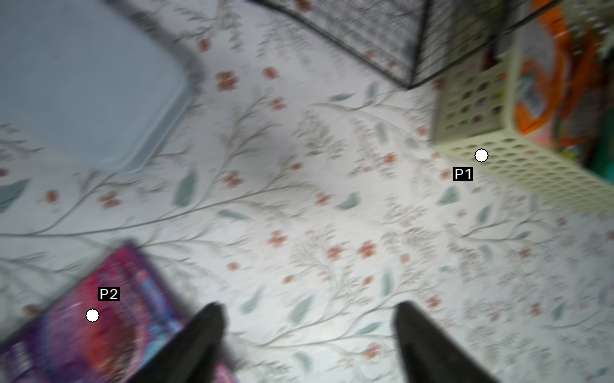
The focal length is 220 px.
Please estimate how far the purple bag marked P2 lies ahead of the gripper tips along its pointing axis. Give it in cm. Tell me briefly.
Still 2.8 cm.

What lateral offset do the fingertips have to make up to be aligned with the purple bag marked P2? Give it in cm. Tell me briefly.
Estimate: 13.9 cm left.

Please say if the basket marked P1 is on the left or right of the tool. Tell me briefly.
That's right.

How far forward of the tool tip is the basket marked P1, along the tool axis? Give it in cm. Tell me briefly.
Roughly 15.2 cm.

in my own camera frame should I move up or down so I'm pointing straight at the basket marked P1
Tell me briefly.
Move the hand up.

